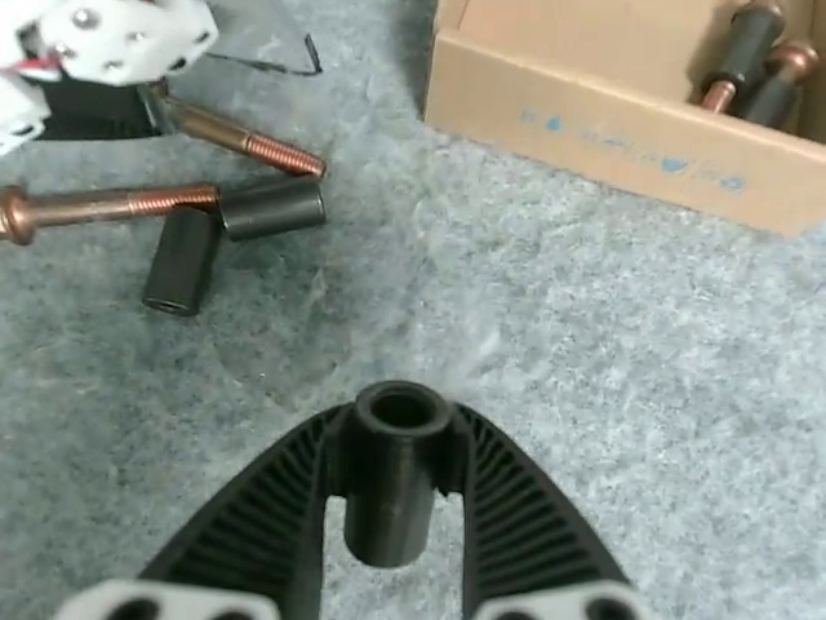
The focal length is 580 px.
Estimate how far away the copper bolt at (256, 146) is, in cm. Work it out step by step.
Physical span ≈ 5.7 cm
Endpoints: (171, 112), (323, 173)
Apparent span = √((323 − 171)² + (173 − 112)²) = 164 px
Depth = focal length × physical span ÷ apparent span = 580 × 5.7 ÷ 164 = 20.2 cm
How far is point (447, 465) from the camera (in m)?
0.118
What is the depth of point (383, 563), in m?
0.126
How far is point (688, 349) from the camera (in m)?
0.214
